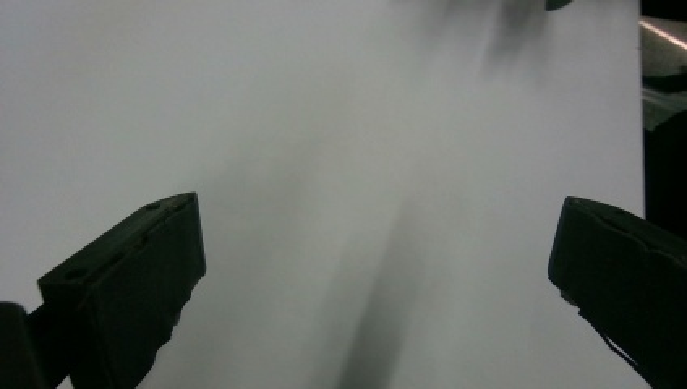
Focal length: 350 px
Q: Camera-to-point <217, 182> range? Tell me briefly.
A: 18.3 cm, roughly.
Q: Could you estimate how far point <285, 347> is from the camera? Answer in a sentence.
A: I'd say 15.1 cm.
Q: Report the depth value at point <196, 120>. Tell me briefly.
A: Roughly 19.9 cm from the viewpoint.
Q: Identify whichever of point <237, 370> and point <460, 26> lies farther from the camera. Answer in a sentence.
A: I think point <460, 26>.
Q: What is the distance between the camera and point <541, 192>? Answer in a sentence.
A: Point <541, 192> sits about 19.6 cm away.
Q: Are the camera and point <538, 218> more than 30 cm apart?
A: no
